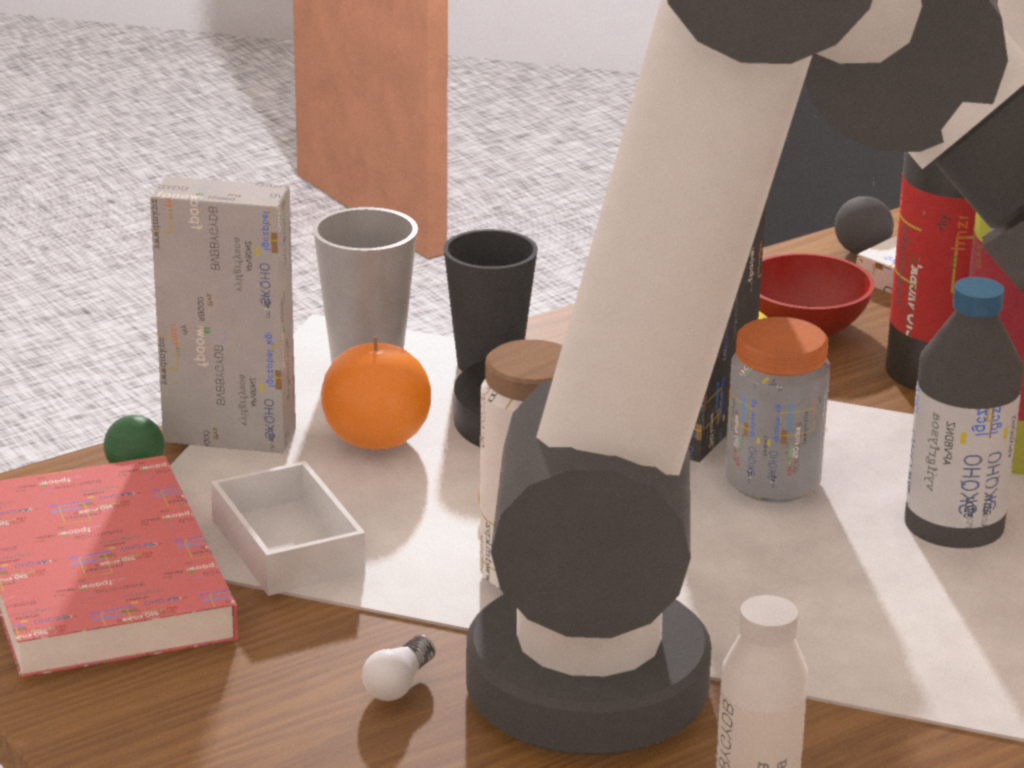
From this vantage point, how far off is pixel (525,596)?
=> Pixel (525,596) has a depth from the camera of 4.7 feet.
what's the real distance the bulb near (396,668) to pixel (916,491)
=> The bulb near (396,668) and pixel (916,491) sit about 1.2 feet from each other.
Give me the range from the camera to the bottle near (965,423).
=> The range from the camera to the bottle near (965,423) is 5.3 feet.
